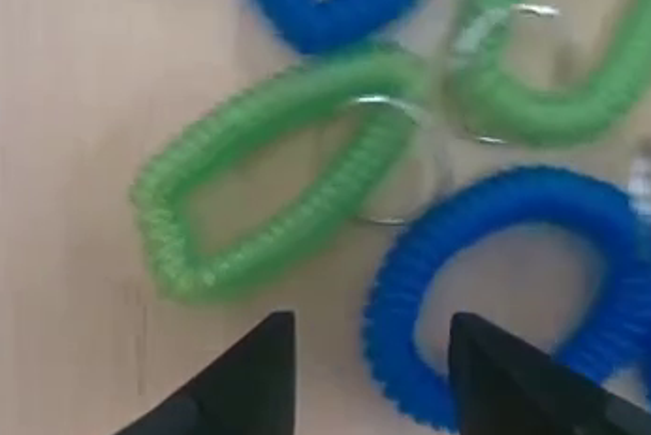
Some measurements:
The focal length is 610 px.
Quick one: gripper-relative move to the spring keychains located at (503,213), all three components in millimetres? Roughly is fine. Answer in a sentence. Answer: The move is 24 mm to the right, 23 mm up and 12 mm forward.
